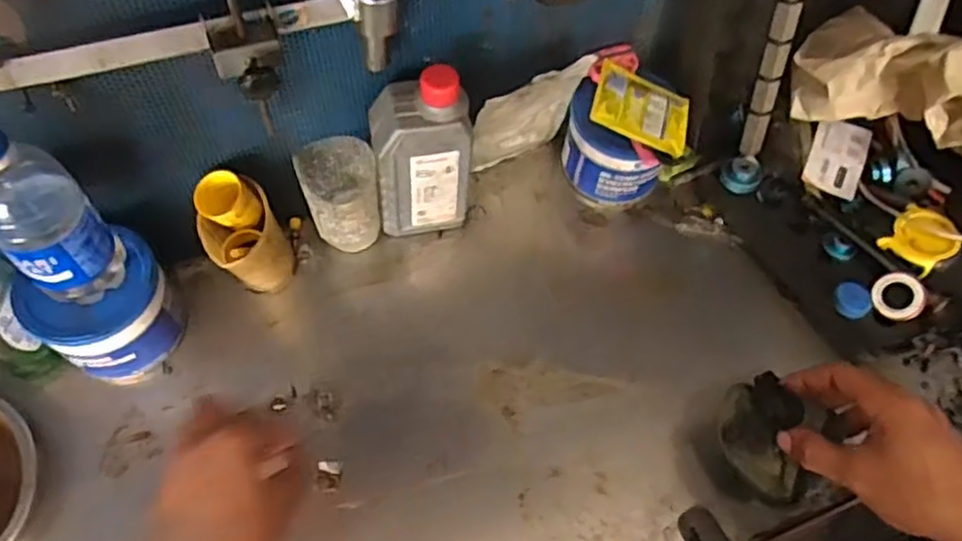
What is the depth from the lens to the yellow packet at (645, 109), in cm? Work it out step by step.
Opposite edges: (596, 88), (687, 132)
True span across the line of sight ≈ 9.0 cm
Span in the image = √((687 − 596)² + (132 − 88)²) = 101 px
Focal length ≈ 700 px
Distance = focal length × true span / span in the image = 700 × 9.0 / 101 = 62.4 cm
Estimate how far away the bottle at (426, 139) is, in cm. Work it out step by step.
Opposite edges: (429, 65), (451, 229)
True span across the line of sight ≈ 14.6 cm
Span in the image = √((451 − 429)² + (229 − 65)²) = 165 px
Distance = focal length × true span / span in the image = 700 × 14.6 / 165 = 61.9 cm
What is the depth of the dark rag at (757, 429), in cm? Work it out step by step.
Opposite edges: (771, 371), (761, 498)
True span across the line of sight ≈ 9.2 cm
Span in the image = √((771 − 761)² + (498 − 371)²) = 127 px
Distance = focal length × true span / span in the image = 700 × 9.2 / 127 = 50.7 cm
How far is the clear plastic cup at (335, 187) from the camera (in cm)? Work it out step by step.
Opposite edges: (340, 135), (341, 251)
True span across the line of sight ≈ 10.7 cm
Span in the image = √((341 − 340)² + (251 − 135)²) = 116 px
Distance = focal length × true span / span in the image = 700 × 10.7 / 116 = 64.6 cm
